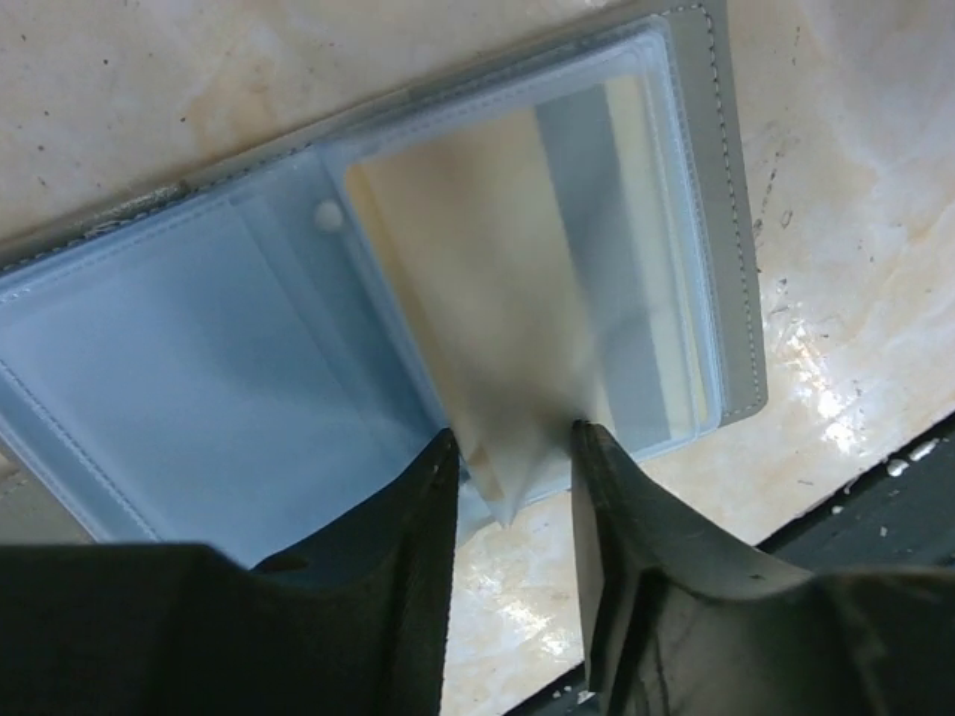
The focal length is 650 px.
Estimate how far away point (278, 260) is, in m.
0.123
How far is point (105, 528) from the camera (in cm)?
13.5
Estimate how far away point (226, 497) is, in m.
0.138
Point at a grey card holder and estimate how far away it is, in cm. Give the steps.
Position in the image: (217, 349)
Endpoints: (26, 470), (745, 192)
Apparent size = sqrt((745 - 26)**2 + (470 - 192)**2) = 771 px
Actual size ~ 15.9 cm
Distance from the camera = focal length * actual size / apparent size = 650 * 15.9 / 771 = 13.4 cm
